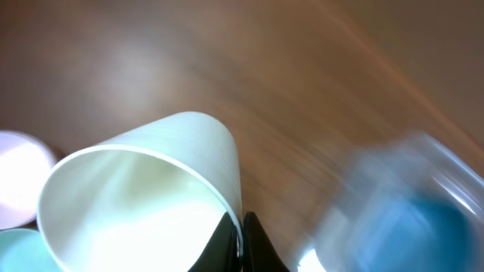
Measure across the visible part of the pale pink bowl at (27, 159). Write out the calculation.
Physical size ≈ 12.3 cm
Edges: (27, 135), (27, 222)
Size in pixels = 222 − 135 = 87 px
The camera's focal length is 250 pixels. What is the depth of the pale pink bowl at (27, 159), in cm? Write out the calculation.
Depth = focal length × physical size / size in pixels = 250 × 12.3 / 87 = 35.3 cm
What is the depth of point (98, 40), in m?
0.376
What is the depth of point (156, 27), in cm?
39.4
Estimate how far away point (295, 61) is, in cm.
43.9
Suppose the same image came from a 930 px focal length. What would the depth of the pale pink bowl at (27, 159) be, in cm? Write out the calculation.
Depth = focal length × physical size / size in pixels = 930 × 12.3 / 87 = 131.5 cm
